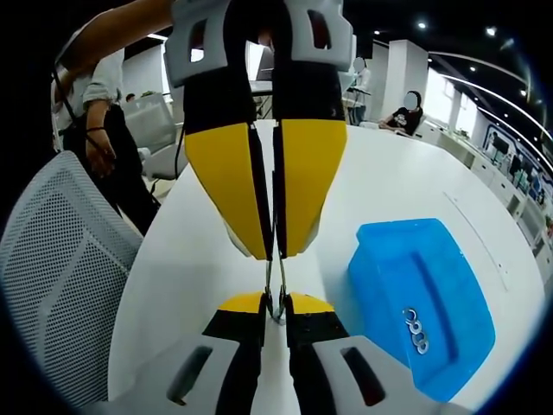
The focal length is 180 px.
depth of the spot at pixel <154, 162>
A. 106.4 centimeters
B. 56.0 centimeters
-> A.
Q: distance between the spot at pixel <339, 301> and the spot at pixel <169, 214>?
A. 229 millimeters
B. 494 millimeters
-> A.
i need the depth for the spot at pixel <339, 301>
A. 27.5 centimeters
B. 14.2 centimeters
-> B.
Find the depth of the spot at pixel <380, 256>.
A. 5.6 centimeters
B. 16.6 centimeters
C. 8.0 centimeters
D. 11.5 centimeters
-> B.
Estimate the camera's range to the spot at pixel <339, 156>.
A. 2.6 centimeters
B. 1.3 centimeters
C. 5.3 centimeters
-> C.
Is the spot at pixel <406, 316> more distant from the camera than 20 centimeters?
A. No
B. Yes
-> A.
